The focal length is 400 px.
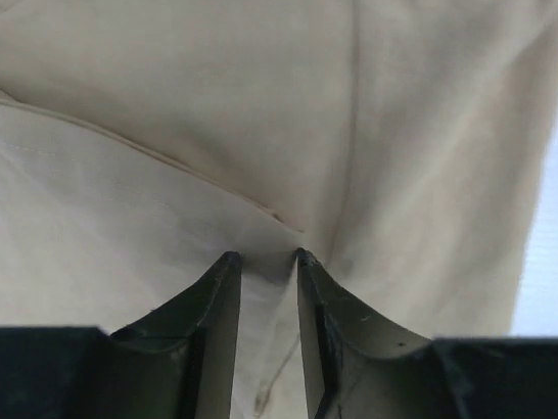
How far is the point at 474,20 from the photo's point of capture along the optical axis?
0.406ft

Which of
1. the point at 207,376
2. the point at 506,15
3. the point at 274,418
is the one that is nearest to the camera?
the point at 207,376

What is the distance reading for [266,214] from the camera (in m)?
0.148

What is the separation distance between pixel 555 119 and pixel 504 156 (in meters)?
0.019

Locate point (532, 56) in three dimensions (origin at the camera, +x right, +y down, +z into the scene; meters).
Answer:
(0.080, -0.048, 0.127)

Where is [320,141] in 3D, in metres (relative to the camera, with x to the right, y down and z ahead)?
(0.015, -0.024, 0.142)

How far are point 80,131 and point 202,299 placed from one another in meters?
0.086

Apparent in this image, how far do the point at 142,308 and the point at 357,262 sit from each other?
0.324 feet

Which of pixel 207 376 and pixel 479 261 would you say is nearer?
pixel 207 376

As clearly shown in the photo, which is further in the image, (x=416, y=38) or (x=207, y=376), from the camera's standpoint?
(x=416, y=38)

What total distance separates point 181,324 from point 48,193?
0.112 m

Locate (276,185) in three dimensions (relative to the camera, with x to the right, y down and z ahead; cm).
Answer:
(-0.1, -0.9, 15.1)

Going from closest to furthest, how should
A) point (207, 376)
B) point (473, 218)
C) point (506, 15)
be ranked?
point (207, 376)
point (506, 15)
point (473, 218)

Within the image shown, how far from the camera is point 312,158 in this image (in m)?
0.146

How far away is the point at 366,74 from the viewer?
130mm

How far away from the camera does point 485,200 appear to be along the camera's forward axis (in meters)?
0.148

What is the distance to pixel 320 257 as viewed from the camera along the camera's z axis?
6.14 inches

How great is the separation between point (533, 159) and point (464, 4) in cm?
5.8

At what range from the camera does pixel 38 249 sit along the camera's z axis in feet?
0.568

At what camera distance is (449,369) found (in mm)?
32

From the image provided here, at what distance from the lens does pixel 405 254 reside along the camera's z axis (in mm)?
156

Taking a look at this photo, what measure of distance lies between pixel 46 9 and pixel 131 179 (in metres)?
0.064

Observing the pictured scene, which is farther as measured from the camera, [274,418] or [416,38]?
[274,418]
